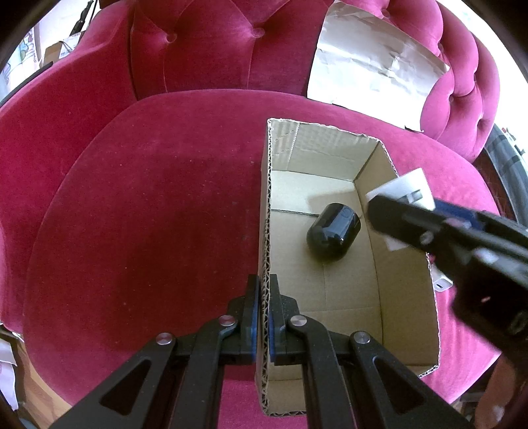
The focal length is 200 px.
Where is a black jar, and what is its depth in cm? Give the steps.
Pixel: (333, 231)
Endpoints: (316, 258), (349, 206)
Span in pixels = √((349 - 316)² + (258 - 206)²) = 62 px
Actual span ≈ 5.0 cm
Depth = focal length · actual span / span in pixels = 200 · 5.0 / 62 = 16.1 cm
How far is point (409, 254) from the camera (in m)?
0.129
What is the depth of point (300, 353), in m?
0.064
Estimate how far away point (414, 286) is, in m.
0.117
